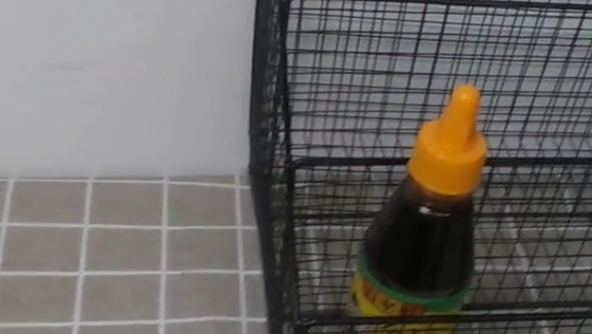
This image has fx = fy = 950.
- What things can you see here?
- A black wire basket holding a dark bottle with an orange cap, with a white wall and a grey surface marked with white lines behind it.
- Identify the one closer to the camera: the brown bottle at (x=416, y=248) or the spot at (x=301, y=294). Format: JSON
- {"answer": "brown bottle at (x=416, y=248)"}
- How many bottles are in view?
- Just one
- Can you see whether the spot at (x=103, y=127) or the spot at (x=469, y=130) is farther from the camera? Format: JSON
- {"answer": "spot at (x=103, y=127)"}
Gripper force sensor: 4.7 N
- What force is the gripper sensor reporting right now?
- The gripper force sensor reads 4.7 N.
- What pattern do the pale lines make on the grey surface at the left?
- A grid of squares
